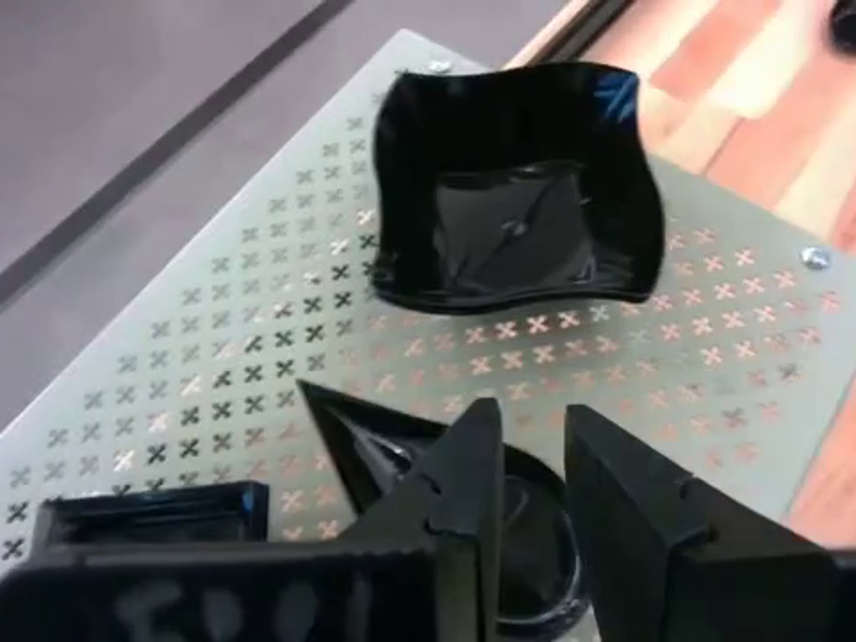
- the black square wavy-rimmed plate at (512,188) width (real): 8.7 cm
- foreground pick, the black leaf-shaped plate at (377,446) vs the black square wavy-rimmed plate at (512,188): The black leaf-shaped plate
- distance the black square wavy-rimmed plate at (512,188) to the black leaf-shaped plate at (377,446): 10.9 cm
